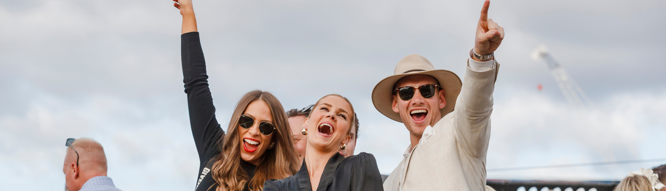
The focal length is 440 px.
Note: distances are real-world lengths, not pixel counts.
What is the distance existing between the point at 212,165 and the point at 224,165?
0.14m

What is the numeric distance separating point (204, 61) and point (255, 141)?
835mm

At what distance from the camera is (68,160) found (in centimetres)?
520

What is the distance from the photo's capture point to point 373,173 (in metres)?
2.62

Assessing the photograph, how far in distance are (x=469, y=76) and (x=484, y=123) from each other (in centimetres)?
31

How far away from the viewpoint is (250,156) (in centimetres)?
362

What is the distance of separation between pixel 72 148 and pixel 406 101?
13.5 feet

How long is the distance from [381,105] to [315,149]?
156cm

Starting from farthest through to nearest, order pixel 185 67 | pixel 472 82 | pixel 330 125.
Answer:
pixel 185 67
pixel 330 125
pixel 472 82

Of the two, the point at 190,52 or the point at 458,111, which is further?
the point at 190,52

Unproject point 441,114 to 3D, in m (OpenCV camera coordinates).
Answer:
(1.04, 0.18, 4.20)

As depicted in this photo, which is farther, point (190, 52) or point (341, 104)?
point (190, 52)

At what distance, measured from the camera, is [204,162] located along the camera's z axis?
3.59m

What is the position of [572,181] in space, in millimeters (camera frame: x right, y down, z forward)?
(3136, 1126, 5781)

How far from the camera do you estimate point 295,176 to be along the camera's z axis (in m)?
2.77

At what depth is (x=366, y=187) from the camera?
2.55 metres

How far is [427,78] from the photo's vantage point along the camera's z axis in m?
3.71

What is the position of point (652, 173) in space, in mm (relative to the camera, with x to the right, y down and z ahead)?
(3604, 883, 4977)

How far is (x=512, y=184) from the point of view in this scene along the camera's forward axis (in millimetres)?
5898

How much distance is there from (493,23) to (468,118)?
56cm

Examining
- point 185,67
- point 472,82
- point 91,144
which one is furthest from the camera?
point 91,144

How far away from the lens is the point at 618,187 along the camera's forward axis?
5.11m

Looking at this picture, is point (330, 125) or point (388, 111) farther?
point (388, 111)
